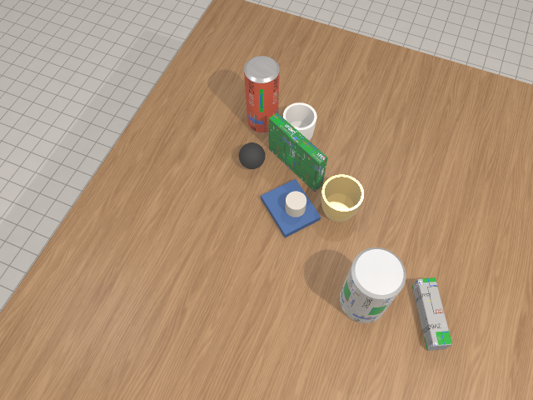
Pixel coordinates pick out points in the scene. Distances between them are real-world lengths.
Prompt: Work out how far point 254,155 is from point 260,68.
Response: 13 centimetres

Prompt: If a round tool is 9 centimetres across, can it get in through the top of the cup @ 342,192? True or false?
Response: False

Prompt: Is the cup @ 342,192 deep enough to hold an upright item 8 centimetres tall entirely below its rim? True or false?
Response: False

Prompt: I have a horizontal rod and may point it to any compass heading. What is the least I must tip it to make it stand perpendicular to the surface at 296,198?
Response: 90 deg

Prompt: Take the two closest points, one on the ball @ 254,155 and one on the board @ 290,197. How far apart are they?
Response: 5 centimetres

